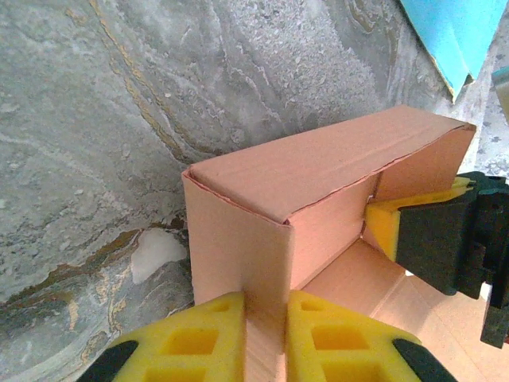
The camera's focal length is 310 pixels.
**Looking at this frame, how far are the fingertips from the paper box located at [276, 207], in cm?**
Around 3.6 centimeters.

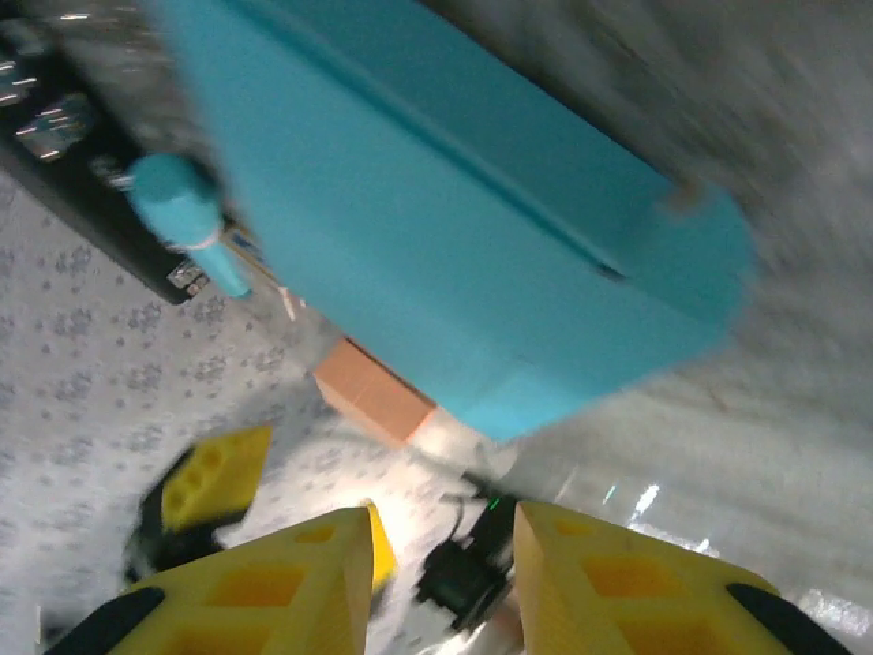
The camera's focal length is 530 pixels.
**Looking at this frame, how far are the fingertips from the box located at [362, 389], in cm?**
Around 37.5 centimeters.

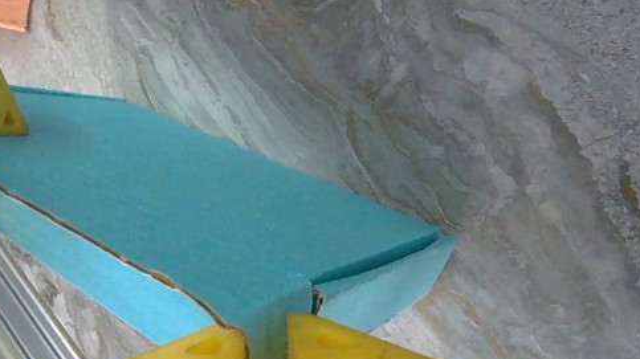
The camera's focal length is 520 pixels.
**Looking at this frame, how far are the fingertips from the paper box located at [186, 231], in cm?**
Around 3.8 centimeters.

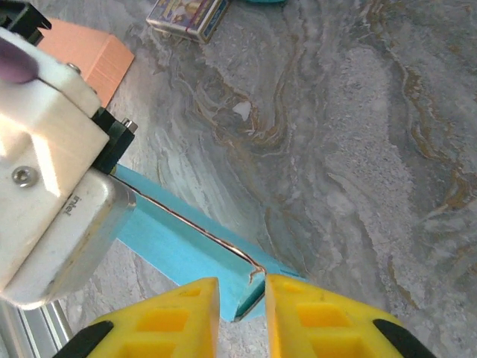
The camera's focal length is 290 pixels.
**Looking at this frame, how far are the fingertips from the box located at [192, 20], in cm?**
Around 32.4 centimeters.

